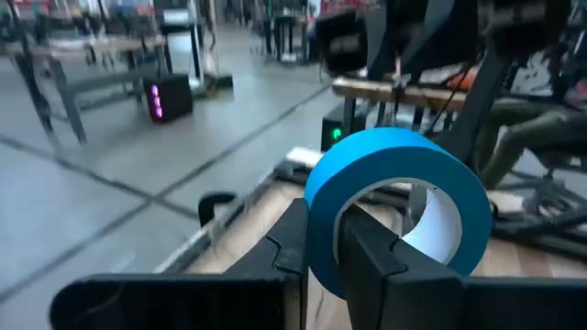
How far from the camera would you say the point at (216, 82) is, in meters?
It's roughly 4.733 m from the lens.
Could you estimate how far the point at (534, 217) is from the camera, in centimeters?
It's roughly 53.6 cm from the lens.
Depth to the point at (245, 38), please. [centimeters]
I'd estimate 606.0 cm.
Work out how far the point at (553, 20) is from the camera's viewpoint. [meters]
Depth: 0.205 m.
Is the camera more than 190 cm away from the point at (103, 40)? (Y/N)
Y.
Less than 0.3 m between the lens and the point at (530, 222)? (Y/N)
N.
